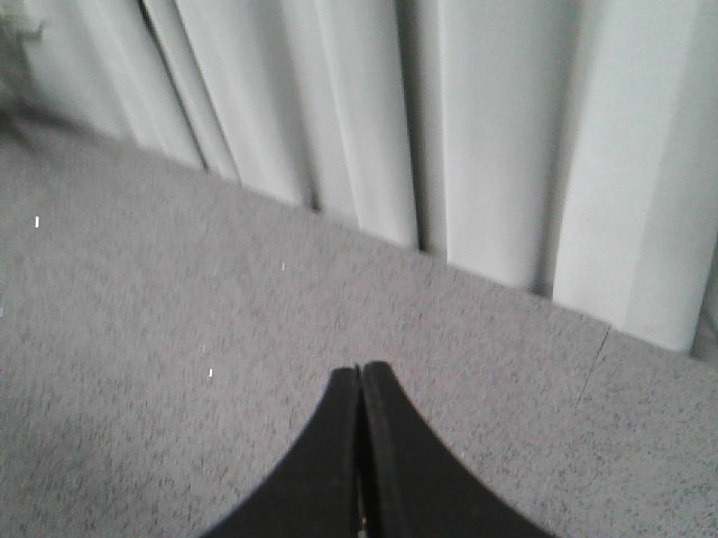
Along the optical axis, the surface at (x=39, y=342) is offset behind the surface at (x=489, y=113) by 16.1 cm.
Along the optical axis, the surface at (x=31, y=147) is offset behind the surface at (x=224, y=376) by 33.2 cm.
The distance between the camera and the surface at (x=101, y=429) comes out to 51.5 cm.
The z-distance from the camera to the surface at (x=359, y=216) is 63.8 cm.
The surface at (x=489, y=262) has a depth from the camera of 56.5 cm.
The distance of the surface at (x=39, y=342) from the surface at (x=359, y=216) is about 37.5 cm.
